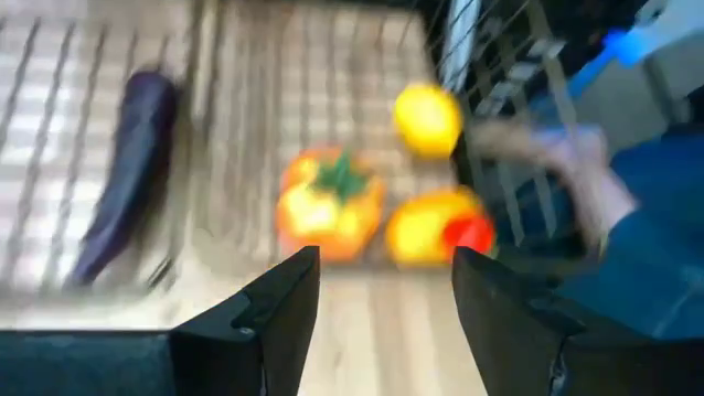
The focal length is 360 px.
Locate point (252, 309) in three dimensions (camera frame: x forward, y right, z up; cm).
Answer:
(6.6, -1.9, -2.1)

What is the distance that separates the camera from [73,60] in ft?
0.99

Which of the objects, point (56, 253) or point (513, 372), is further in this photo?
point (56, 253)

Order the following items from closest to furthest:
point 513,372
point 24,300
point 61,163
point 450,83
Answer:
point 513,372, point 24,300, point 61,163, point 450,83

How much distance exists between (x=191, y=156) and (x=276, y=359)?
26.0cm

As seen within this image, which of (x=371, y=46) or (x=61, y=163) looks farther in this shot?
(x=371, y=46)

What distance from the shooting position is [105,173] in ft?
0.90

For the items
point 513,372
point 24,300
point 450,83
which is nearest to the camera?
point 513,372

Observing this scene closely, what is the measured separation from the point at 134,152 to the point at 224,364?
24.9 cm

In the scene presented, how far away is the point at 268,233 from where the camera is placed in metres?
0.28

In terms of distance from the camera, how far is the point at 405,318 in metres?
0.28

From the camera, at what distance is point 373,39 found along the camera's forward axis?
36.9cm

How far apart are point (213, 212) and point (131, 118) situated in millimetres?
87

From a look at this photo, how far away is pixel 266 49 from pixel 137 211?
19.2 centimetres

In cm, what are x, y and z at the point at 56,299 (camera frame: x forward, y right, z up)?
(23.9, -19.8, -6.8)

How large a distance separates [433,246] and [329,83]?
0.19 metres

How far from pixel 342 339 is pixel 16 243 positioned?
238 millimetres

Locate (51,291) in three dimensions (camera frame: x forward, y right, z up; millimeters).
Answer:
(240, -203, -63)

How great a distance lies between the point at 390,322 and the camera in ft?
0.89

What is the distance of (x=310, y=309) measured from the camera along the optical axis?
0.09m

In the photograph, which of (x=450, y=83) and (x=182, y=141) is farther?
(x=450, y=83)

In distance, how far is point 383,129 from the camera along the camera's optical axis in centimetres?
33.3

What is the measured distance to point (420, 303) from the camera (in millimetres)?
282
